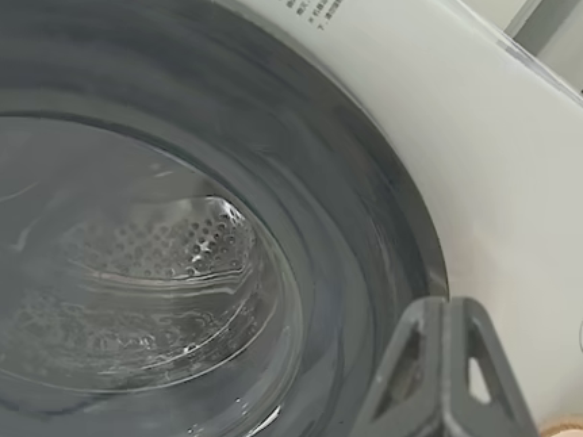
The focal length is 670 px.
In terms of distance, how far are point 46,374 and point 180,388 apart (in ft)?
0.312

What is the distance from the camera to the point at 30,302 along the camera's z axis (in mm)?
522

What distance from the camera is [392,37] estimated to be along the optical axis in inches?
15.98

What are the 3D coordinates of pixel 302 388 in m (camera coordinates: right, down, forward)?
(0.007, 0.126, 0.502)

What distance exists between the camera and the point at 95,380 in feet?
1.835

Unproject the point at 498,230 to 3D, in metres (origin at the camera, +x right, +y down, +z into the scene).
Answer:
(0.144, 0.006, 0.461)

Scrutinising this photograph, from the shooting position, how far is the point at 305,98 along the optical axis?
0.391 meters

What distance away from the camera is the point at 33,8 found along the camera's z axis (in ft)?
1.226

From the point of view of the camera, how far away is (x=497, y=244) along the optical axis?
0.466 m

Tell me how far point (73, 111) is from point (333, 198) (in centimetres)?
14.6

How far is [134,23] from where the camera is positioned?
0.375 m

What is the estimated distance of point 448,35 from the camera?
1.336 feet

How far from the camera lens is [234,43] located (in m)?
0.378

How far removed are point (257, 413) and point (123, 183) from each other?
7.68 inches

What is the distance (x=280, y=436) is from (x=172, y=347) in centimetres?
10.7

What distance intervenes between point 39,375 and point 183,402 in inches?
4.07

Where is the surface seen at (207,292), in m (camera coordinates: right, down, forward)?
(-0.059, 0.055, 0.519)
